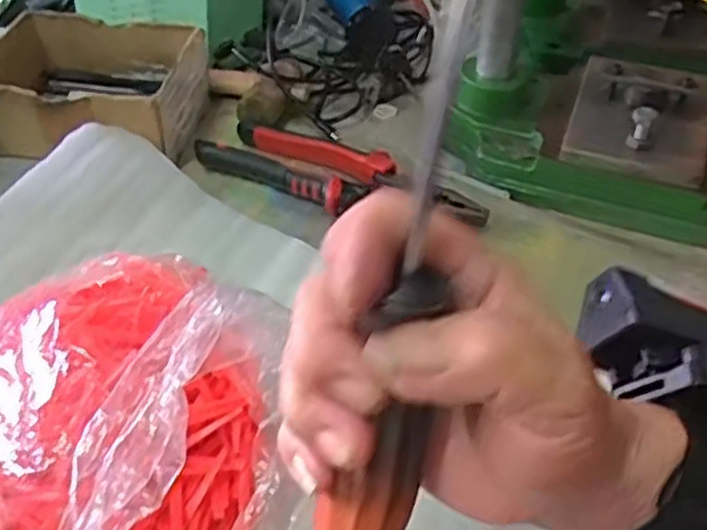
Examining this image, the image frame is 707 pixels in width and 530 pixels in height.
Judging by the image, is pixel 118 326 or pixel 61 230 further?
pixel 61 230

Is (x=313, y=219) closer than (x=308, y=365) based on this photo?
No

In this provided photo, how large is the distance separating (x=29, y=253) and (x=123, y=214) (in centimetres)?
6.8

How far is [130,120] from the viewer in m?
0.58

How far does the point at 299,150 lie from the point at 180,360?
1.067ft

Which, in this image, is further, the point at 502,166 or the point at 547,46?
the point at 547,46

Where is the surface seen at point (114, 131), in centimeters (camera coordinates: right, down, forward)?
(-17.2, -9.6, 55.9)

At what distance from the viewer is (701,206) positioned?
572 millimetres

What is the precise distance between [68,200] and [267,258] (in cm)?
13.9

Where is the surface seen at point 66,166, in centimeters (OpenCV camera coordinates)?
(-19.3, -6.6, 52.4)

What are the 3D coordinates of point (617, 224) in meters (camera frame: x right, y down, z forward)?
(0.200, -0.031, 0.599)

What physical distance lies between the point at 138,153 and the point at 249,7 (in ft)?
0.91

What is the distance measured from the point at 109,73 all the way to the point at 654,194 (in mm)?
464

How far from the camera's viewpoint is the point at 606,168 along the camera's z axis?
584 mm

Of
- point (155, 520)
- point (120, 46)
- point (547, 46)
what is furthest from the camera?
point (547, 46)

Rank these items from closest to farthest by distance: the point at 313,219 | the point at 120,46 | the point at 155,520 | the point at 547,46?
the point at 155,520
the point at 313,219
the point at 120,46
the point at 547,46

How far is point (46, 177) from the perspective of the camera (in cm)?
51.5

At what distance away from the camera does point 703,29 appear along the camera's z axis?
72.4cm

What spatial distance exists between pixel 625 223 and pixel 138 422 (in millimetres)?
420

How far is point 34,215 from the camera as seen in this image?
1.664 feet

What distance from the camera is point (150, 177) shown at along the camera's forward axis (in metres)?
0.56

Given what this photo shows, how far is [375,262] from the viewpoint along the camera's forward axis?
0.20 m

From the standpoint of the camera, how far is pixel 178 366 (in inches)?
12.74
